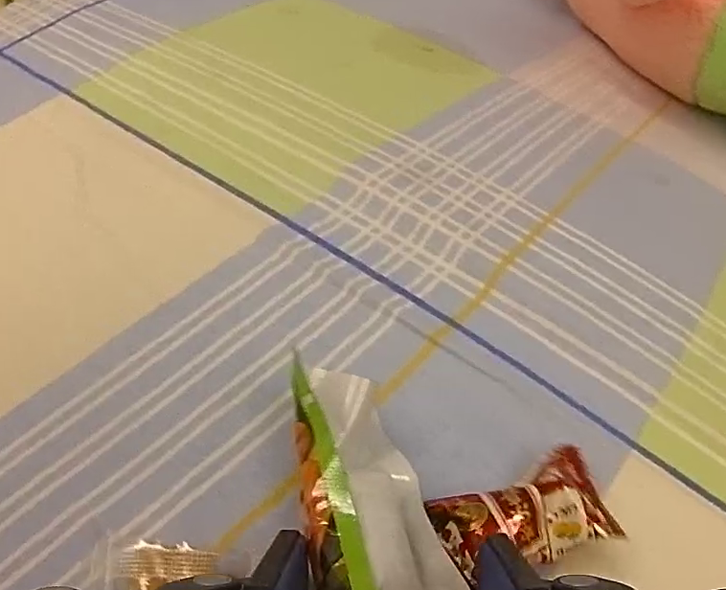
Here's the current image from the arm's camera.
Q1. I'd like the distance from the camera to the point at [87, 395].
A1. The estimated depth of the point at [87, 395] from the camera is 19.7 centimeters.

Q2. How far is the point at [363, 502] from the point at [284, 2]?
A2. The distance of the point at [363, 502] from the point at [284, 2] is about 35.4 centimeters.

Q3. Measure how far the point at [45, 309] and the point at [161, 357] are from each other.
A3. The actual distance between the point at [45, 309] and the point at [161, 357] is close to 4.6 centimeters.

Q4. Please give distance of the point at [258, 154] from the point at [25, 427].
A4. The point at [25, 427] lies at a distance from the point at [258, 154] of about 15.0 centimeters.

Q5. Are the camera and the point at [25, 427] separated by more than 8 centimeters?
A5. Yes.

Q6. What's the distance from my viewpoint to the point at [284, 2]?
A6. Seen from the camera, the point at [284, 2] lies at a depth of 41.3 centimeters.

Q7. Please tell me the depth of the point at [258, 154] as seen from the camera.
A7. The camera is separated from the point at [258, 154] by 29.1 centimeters.

